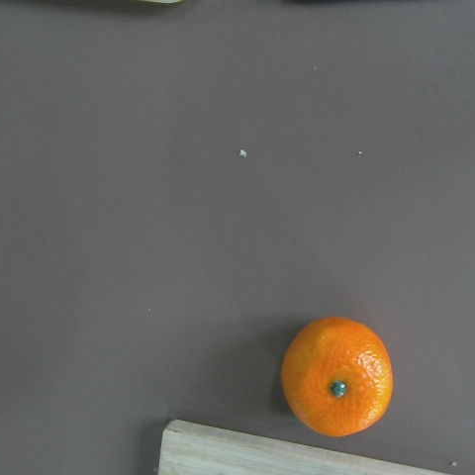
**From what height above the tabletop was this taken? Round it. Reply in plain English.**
The lens's height over the tabletop is 33 cm.

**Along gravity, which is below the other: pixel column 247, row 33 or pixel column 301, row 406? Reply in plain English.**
Of pixel column 247, row 33 and pixel column 301, row 406, pixel column 247, row 33 is lower.

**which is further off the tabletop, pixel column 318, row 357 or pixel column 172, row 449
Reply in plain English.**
The one that's higher is pixel column 318, row 357.

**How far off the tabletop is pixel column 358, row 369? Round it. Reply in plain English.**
Relative to the tabletop, the height of pixel column 358, row 369 is 5 cm.

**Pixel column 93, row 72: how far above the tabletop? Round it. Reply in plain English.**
Measured up from the tabletop, pixel column 93, row 72 is at 0 cm.

